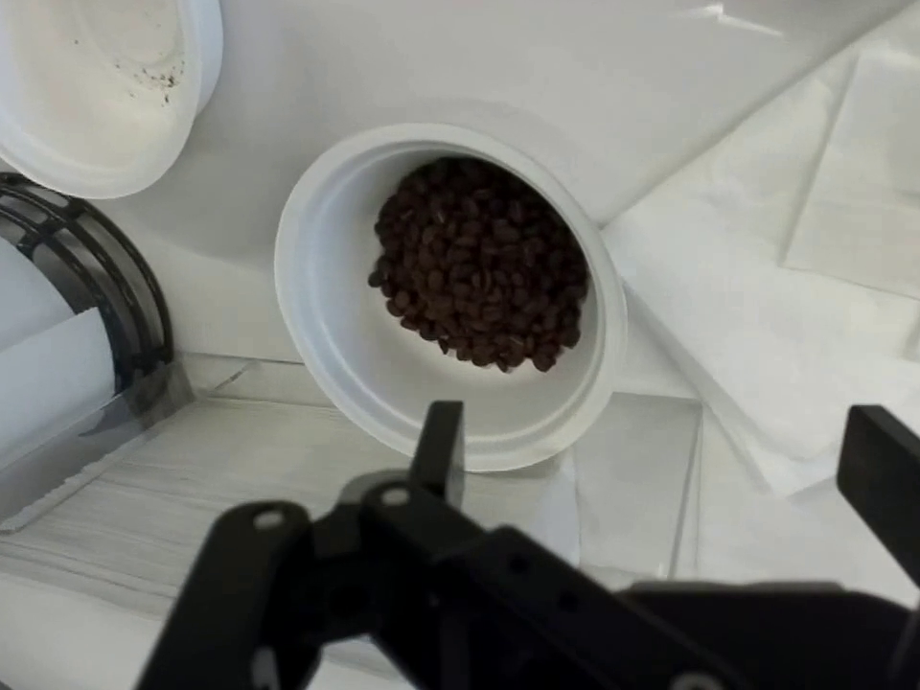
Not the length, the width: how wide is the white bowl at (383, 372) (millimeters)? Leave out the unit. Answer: 154
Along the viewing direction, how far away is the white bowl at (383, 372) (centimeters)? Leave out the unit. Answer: 34.2
